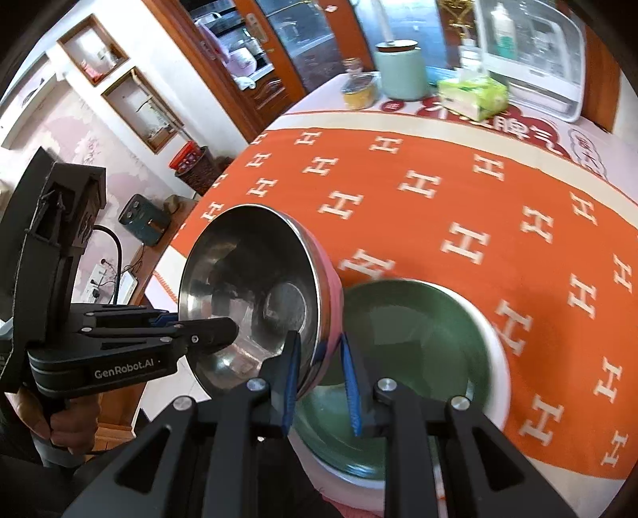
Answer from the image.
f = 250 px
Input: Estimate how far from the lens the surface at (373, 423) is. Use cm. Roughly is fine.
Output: 6 cm
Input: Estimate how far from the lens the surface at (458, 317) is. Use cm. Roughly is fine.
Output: 18 cm
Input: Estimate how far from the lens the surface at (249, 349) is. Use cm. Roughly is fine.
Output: 17 cm
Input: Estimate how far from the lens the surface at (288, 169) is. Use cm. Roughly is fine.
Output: 42 cm
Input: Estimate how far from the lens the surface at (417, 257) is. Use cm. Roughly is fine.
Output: 26 cm
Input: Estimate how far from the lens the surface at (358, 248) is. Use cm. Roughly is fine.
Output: 29 cm
